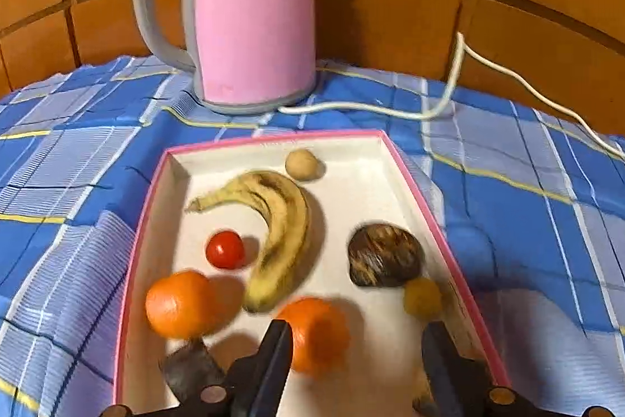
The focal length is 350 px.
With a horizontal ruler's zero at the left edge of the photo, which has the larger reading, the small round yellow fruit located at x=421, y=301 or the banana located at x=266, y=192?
the small round yellow fruit
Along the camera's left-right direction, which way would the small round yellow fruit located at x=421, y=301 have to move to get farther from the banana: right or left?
right
